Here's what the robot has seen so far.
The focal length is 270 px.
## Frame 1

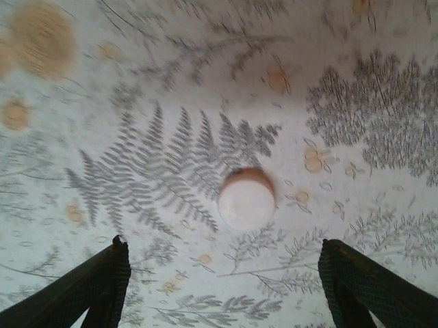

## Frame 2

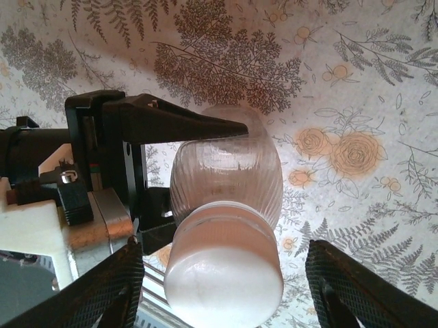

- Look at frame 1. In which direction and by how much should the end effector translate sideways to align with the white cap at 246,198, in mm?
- 15 mm to the right.
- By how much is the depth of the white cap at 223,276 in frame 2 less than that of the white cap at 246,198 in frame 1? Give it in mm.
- 78 mm.
